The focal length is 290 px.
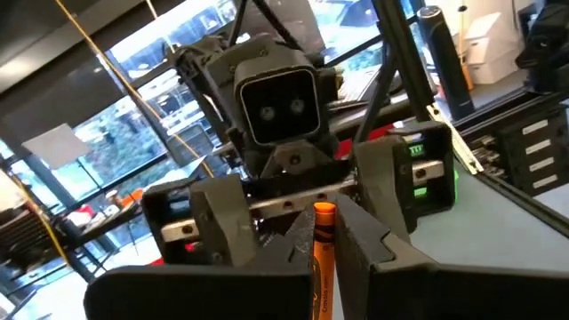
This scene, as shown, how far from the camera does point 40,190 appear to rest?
314.7 cm

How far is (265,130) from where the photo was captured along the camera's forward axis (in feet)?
0.57

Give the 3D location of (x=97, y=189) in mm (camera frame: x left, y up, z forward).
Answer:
(2197, -314, 3304)

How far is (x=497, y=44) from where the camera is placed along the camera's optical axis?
99.03 inches

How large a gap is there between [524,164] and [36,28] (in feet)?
12.61

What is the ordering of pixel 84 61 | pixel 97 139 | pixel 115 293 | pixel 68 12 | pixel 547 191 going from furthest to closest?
1. pixel 97 139
2. pixel 84 61
3. pixel 68 12
4. pixel 547 191
5. pixel 115 293

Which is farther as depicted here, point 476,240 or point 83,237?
point 83,237

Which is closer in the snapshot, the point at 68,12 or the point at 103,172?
the point at 68,12

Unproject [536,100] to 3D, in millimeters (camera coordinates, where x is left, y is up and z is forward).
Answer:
(-484, 120, 551)

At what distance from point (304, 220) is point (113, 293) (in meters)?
0.06

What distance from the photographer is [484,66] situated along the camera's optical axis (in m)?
2.57

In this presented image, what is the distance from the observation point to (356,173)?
0.534ft

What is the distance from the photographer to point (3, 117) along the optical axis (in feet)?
9.70

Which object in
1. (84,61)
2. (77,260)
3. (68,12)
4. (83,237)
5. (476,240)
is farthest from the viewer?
(84,61)

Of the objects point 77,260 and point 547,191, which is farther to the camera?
point 77,260

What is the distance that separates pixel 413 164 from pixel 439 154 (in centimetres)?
2.0

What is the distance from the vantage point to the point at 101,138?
3174 millimetres

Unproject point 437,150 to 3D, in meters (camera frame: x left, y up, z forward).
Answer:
(-0.089, 0.007, 0.169)

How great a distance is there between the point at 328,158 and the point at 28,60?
382.4 centimetres

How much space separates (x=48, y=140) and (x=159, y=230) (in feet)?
12.05

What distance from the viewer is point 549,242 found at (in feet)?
1.08

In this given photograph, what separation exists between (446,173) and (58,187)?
403.3 cm

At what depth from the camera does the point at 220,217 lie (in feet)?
0.48
